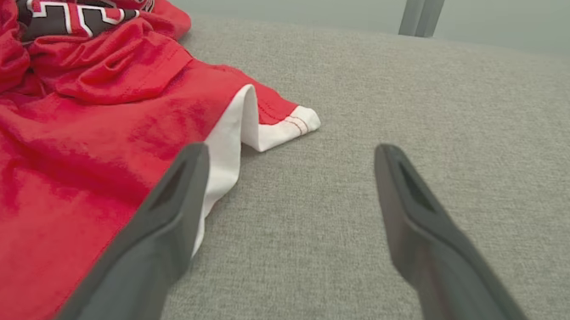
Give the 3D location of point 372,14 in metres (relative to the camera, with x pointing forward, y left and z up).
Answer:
(0.728, -0.156, 0.260)

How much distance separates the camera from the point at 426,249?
8.2 cm

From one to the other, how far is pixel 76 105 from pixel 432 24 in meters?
0.669

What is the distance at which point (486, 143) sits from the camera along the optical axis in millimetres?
272

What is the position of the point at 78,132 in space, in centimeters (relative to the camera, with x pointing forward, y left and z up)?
(18.9, 9.5, 1.3)

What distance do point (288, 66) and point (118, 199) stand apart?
187 millimetres

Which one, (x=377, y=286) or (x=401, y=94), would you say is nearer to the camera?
(x=377, y=286)

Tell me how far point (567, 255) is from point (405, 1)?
1.979 feet

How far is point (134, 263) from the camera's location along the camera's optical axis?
7.5 centimetres

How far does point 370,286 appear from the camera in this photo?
19.0cm

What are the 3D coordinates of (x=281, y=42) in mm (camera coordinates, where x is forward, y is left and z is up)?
(367, 3, 106)

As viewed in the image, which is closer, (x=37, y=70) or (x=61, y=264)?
(x=61, y=264)

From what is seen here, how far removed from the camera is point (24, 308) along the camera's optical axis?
0.140 m

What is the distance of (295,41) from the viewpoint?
1.209ft

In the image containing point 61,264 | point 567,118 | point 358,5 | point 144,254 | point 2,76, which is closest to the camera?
point 144,254

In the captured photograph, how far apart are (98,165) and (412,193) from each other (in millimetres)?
144

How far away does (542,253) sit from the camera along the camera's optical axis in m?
0.211

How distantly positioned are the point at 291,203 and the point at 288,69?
14.3 centimetres

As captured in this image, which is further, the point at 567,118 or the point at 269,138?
the point at 567,118

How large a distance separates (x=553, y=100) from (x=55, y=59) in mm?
359

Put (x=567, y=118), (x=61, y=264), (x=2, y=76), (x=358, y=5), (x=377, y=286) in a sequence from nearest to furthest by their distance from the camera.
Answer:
(x=61, y=264) → (x=377, y=286) → (x=2, y=76) → (x=567, y=118) → (x=358, y=5)

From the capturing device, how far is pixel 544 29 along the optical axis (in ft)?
2.495

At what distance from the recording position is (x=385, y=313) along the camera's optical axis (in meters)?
0.182
